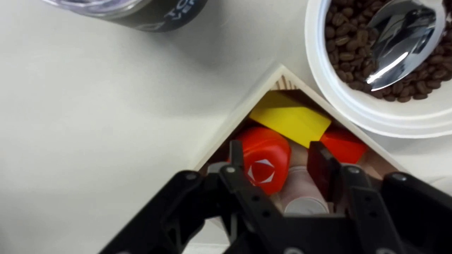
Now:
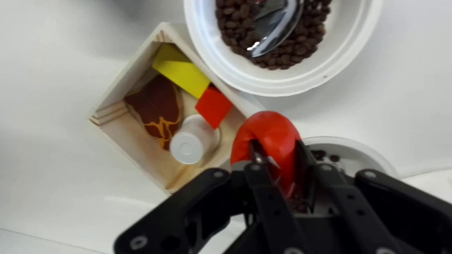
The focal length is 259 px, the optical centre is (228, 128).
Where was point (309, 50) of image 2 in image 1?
[449, 71]
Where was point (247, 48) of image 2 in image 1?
[367, 81]
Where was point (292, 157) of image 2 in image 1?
on the gripper
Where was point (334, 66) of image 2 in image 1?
out of view
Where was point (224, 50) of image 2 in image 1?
[345, 88]
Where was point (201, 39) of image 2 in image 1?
[328, 81]
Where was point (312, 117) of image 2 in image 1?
[440, 146]
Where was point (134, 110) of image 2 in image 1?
hidden
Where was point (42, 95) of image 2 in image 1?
[102, 169]
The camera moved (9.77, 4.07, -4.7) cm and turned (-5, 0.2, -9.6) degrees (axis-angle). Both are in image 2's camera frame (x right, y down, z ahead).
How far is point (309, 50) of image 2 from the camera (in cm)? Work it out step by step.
Match in image 1: (449, 71)
Lens distortion: small
Corrected for the turn = (449, 71) rotated by (5, -0.2, 9.6) degrees = (460, 86)
Parallax in x = 460 - 309 = 151 px
Pixels from centre = 460 - 228 = 232 px
Depth = (focal length * move right - pixels from centre * move ahead) / parallax = (259 * 9.77 - 232 * (-4.7)) / 151 = (2530.43 - (-1090.4)) / 151 = 3620.83 / 151 = 24.0 cm
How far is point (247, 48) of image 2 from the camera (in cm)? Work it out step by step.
Match in image 1: (367, 81)
Lens distortion: small
Corrected for the turn = (367, 81) rotated by (5, -0.2, 9.6) degrees = (376, 82)
Parallax in x = 376 - 247 = 129 px
Pixels from centre = 376 - 228 = 148 px
Depth = (focal length * move right - pixels from centre * move ahead) / parallax = (259 * 9.77 - 148 * (-4.7)) / 129 = (2530.43 - (-695.6)) / 129 = 3226.03 / 129 = 25.0 cm
